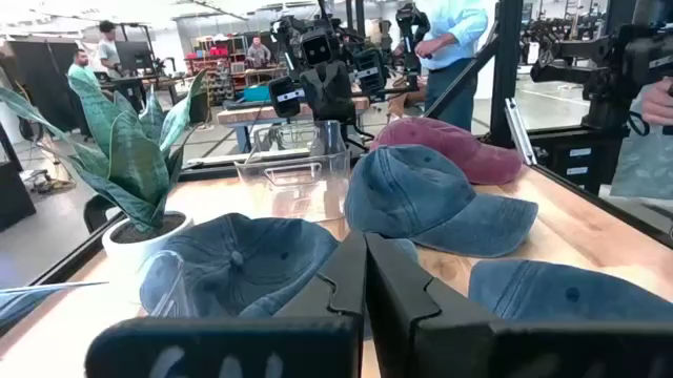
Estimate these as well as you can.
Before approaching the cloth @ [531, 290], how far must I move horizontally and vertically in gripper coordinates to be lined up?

right by 13.9 centimetres, then down by 10.7 centimetres

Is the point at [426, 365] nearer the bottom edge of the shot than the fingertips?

yes

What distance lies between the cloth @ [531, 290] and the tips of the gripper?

21.6 centimetres

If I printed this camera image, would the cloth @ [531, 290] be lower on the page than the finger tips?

yes

